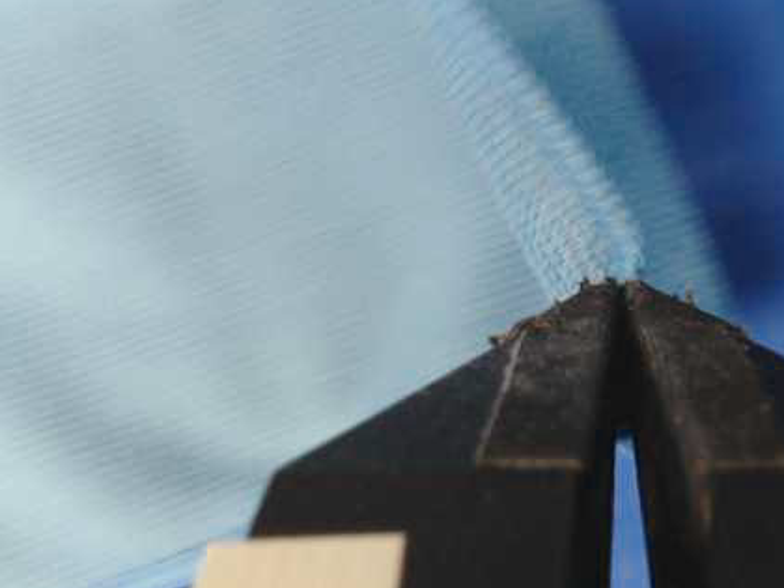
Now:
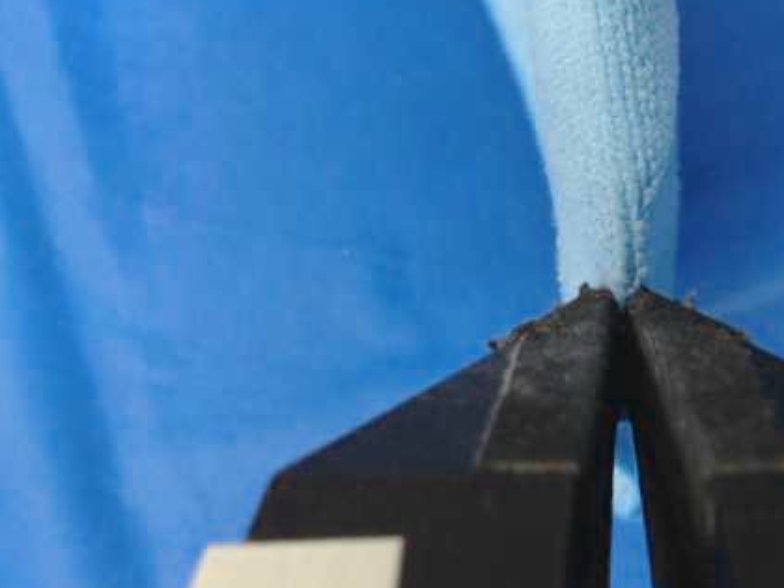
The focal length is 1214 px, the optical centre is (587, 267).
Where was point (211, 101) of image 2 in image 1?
out of view
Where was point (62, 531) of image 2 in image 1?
out of view
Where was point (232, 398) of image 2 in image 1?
out of view
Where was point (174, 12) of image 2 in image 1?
out of view
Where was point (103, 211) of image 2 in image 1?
out of view
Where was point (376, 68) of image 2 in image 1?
out of view
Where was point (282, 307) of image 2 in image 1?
out of view
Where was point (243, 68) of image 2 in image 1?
out of view
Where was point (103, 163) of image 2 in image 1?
out of view
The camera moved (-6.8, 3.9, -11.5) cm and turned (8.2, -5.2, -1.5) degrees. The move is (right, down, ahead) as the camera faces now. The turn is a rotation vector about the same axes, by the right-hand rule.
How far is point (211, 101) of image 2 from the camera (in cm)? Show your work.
Same point in image 1: out of view, so can't triangulate
Depth by eye ≈ 35.2 cm
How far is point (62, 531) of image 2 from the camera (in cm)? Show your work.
Same point in image 1: out of view, so can't triangulate
Depth by eye ≈ 32.5 cm
